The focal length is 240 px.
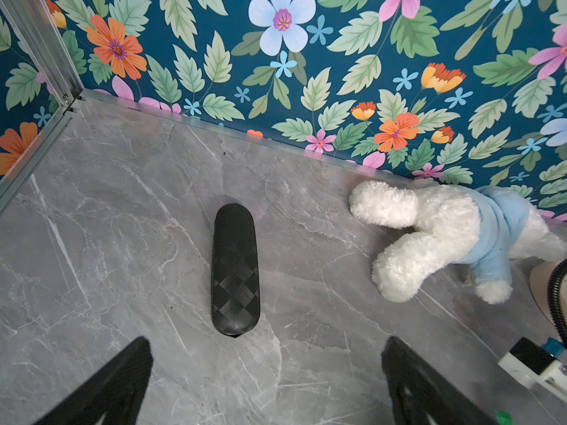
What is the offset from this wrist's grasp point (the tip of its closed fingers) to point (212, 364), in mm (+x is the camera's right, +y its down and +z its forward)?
(-80, 118, 182)

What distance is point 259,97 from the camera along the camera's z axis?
0.403 metres

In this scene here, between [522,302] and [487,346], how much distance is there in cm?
13.1

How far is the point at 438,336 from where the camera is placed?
0.372m

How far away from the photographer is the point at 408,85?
374 millimetres

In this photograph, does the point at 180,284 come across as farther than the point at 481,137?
No

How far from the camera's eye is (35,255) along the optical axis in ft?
0.903

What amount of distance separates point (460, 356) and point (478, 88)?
37.5cm

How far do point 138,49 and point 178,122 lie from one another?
112 millimetres

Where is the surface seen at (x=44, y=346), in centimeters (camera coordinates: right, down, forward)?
(-25.8, 13.5, 24.1)

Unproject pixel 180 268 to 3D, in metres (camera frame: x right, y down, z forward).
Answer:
(-0.139, 0.071, 0.314)

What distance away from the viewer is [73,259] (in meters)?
0.285

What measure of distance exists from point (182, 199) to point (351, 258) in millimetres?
283

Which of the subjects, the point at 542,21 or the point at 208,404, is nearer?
the point at 208,404

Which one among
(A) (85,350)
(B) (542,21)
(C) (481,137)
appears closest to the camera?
(A) (85,350)

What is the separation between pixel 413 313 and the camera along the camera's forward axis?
1.244 feet

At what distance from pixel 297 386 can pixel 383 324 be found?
0.154 m

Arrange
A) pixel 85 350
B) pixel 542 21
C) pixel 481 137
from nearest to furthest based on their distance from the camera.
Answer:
1. pixel 85 350
2. pixel 542 21
3. pixel 481 137

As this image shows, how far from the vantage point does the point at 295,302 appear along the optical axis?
0.336 meters

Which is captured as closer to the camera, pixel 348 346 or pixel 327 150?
pixel 348 346

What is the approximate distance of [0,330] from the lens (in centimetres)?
23.6

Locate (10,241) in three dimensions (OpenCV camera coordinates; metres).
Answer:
(-0.338, 0.033, 0.274)

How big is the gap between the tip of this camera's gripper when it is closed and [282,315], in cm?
24.3

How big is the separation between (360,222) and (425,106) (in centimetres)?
20.4

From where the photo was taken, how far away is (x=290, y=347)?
309 millimetres

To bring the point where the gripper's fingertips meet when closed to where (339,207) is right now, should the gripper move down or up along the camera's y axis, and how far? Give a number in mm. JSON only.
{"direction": "up", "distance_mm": 60}

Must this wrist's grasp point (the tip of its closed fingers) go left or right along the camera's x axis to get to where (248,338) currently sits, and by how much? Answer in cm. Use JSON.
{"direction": "left", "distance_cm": 4.0}
